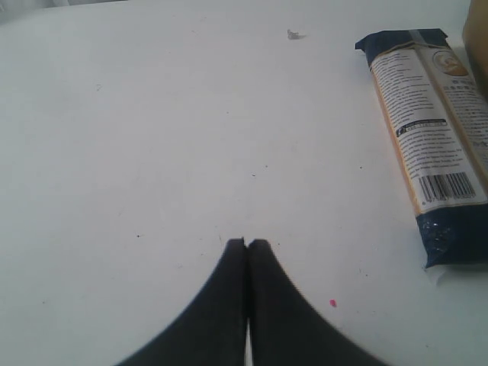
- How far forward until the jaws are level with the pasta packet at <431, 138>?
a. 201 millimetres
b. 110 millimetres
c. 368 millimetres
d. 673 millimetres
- a. 201 millimetres
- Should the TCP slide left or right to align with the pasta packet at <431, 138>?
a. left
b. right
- b. right
